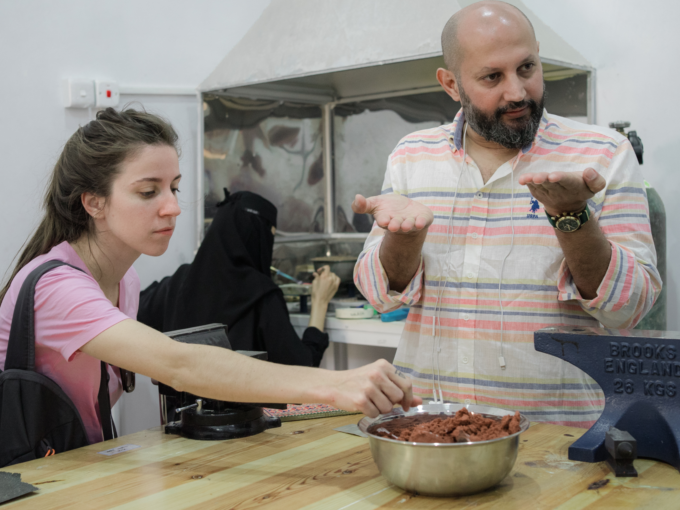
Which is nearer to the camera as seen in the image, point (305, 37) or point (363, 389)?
point (363, 389)

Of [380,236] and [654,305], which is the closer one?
[380,236]

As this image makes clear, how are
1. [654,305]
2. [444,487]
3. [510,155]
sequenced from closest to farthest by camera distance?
[444,487] → [510,155] → [654,305]

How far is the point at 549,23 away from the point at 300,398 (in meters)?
2.26

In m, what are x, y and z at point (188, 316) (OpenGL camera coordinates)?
(-0.61, -0.25, -2.74)

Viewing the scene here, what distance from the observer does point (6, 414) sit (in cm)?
132

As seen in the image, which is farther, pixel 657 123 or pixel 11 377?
pixel 657 123

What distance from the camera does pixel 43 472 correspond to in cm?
124

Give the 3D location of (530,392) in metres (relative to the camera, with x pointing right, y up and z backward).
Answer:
(0.44, -0.31, -1.60)

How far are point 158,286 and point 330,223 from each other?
1.02 metres

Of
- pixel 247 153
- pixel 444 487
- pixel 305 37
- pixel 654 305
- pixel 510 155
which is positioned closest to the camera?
pixel 444 487

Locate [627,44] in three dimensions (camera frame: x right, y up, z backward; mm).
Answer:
(1107, 813, -2711)

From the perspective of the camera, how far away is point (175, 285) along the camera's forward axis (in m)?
2.93

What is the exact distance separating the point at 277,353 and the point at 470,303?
50.4 inches

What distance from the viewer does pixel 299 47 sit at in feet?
9.44

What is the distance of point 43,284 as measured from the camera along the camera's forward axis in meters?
1.38

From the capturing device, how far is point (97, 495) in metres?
1.11

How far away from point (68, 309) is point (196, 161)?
2.12 m

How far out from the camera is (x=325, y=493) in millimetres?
1111

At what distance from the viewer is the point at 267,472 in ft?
4.01

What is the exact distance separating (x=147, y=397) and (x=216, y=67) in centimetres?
165

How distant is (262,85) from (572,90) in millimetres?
1381

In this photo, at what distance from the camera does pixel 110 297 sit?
1.69 meters
